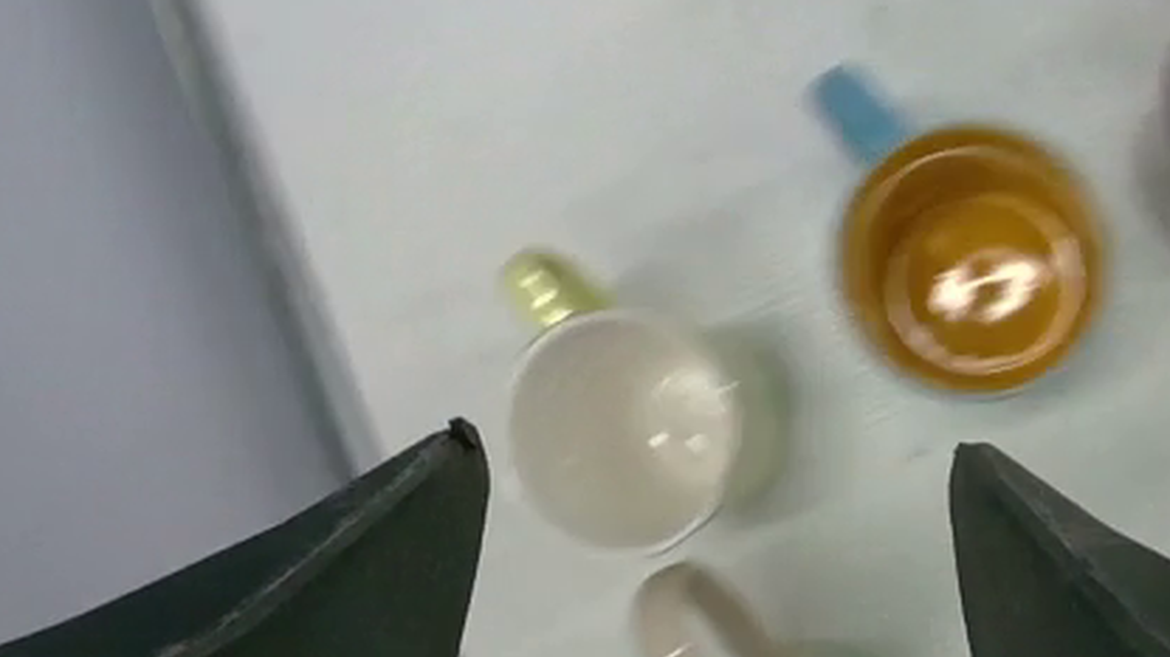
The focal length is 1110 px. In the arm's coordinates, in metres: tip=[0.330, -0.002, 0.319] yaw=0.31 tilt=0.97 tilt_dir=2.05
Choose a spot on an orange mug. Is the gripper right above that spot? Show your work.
Orange mug: pixel (968, 224)
Where the gripper would land: (924, 422)
Offset right in the picture ≈ 0.018 m
Offset up in the picture ≈ 0.077 m
Picture right, in the arm's axes = (cos(yaw), sin(yaw)) = (cos(0.31), sin(0.31)) = (0.952, 0.305)
Picture up, in the arm's axes = (-sin(yaw), cos(yaw)) = (-0.305, 0.952)
Move = offset right × picture right + offset up × picture up = 0.018 × (0.952, 0.305) + 0.077 × (-0.305, 0.952) = (-0.006, 0.079) m
Goal = tip + move = (0.330, -0.002) + (-0.006, 0.079) = (0.324, 0.077) m
Length of the move = √((-0.006)² + 0.079²) = 0.079 m
Lined up (within 0.02 m)? 0.079 ≥ 0.02, so no
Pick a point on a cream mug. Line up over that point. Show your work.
Cream mug: pixel (644, 427)
Where the gripper would land: (924, 422)
Offset right in the picture ≈ -0.117 m
Offset up in the picture ≈ -0.004 m
Picture right, in the arm's axes = (cos(yaw), sin(yaw)) = (cos(0.31), sin(0.31)) = (0.952, 0.305)
Picture up, in the arm's axes = (-sin(yaw), cos(yaw)) = (-0.305, 0.952)
Move = offset right × picture right + offset up × picture up = -0.117 × (0.952, 0.305) + (-0.004) × (-0.305, 0.952) = (-0.110, -0.039) m
Goal = tip + move = (0.330, -0.002) + (-0.110, -0.039) = (0.220, -0.041) m
Length of the move = √((-0.110)² + (-0.039)²) = 0.117 m
Lined up before moving (within 0.02 m)? 0.117 ≥ 0.02, so no
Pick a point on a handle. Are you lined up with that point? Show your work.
Handle: pixel (850, 102)
Where the gripper would land: (924, 422)
Offset right in the picture ≈ -0.015 m
Offset up in the picture ≈ 0.104 m
Picture right, in the arm's axes = (cos(yaw), sin(yaw)) = (cos(0.31), sin(0.31)) = (0.952, 0.305)
Picture up, in the arm's axes = (-sin(yaw), cos(yaw)) = (-0.305, 0.952)
Move = offset right × picture right + offset up × picture up = -0.015 × (0.952, 0.305) + 0.104 × (-0.305, 0.952) = (-0.046, 0.094) m
Goal = tip + move = (0.330, -0.002) + (-0.046, 0.094) = (0.284, 0.092) m
Length of the move = √((-0.046)² + 0.094²) = 0.105 m
Lined up (within 0.02 m)? 0.105 ≥ 0.02, so no
